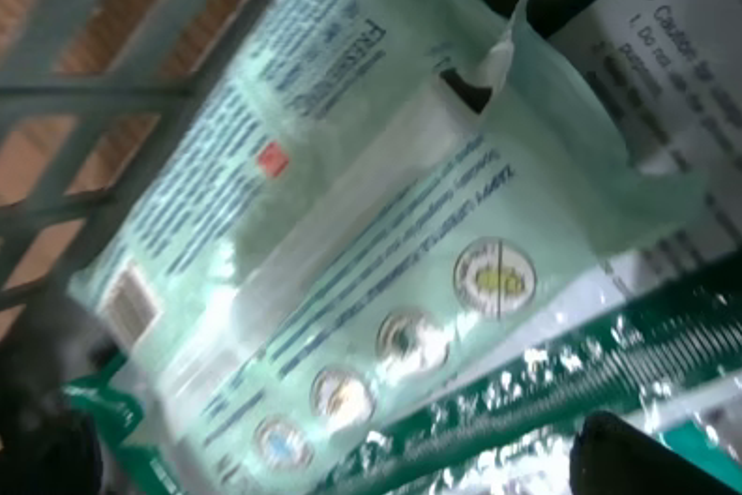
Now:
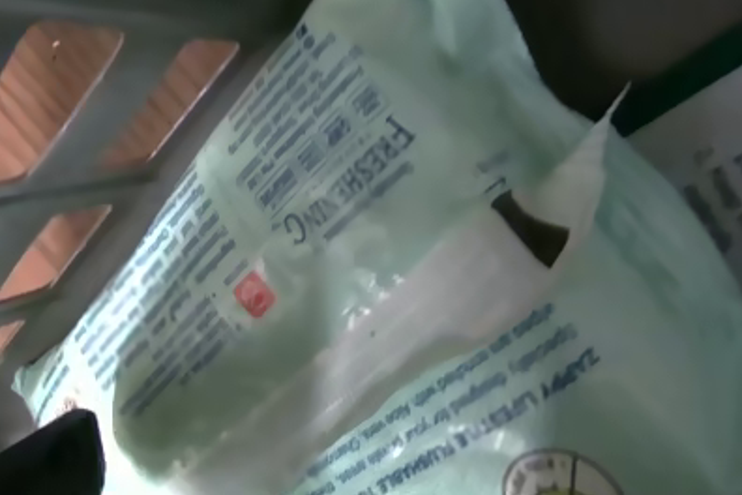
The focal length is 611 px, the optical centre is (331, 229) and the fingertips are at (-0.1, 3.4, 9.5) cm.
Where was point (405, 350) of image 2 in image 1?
[380, 184]
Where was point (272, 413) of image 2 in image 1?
[287, 250]
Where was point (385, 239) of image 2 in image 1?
[366, 105]
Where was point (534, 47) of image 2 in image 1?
out of view
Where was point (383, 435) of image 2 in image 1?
[368, 257]
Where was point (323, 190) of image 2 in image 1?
[321, 75]
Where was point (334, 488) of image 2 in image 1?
[334, 306]
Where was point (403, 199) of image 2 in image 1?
[379, 76]
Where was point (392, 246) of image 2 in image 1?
[371, 110]
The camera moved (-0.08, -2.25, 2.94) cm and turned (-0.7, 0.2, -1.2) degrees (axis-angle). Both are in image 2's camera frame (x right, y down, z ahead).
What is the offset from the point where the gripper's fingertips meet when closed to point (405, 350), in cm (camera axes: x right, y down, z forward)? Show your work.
Same point in image 1: (380, 184)
Lens distortion: small
With the camera's turn undone = (380, 184) rotated by (0.7, -0.2, 1.2) degrees = (379, 178)
Parallax in y = 178 - 350 = -172 px
Pixels from centre = 178 - 229 = -51 px
Depth = (focal length * move down - pixels from centre * move ahead) / parallax = (611 * (-2.25) - (-51) * 2.94) / (-172) = (-1374.75 - (-149.94)) / (-172) = -1224.81 / (-172) = 7.1 cm
Right of the camera = (x - centre x) * depth / focal length = (405 - 331) * 7.1 / 611 = 0.9 cm
Down from the camera = (y - centre y) * depth / focal length = (350 - 229) * 7.1 / 611 = 1.4 cm
From the fingertips = (right, down, depth) - fingertips = (0.9, 1.4, 7.1) - (-0.1, 3.4, 9.5) = (1.0, -2.0, -2.4) cm
If I closed now, would that point be between the fingertips? no
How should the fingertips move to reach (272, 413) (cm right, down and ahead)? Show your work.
Same point in image 1: (287, 250)
Lens distortion: small
With the camera's turn undone = (287, 250) rotated by (0.7, -0.2, 1.2) degrees = (285, 242)
Parallax in y = 242 - 413 = -171 px
Pixels from centre = 242 - 229 = 13 px
Depth = (focal length * move down - pixels from centre * move ahead) / parallax = (611 * (-2.25) - 13 * 2.94) / (-171) = (-1374.75 - 38.22) / (-171) = -1412.97 / (-171) = 8.3 cm
Right of the camera = (x - centre x) * depth / focal length = (272 - 331) * 8.3 / 611 = -0.8 cm
Down from the camera = (y - centre y) * depth / focal length = (413 - 229) * 8.3 / 611 = 2.5 cm
From the fingertips = (right, down, depth) - fingertips = (-0.8, 2.5, 8.3) - (-0.1, 3.4, 9.5) = (-0.7, -0.9, -1.2) cm
If I closed now, would that point be between the fingertips? maybe
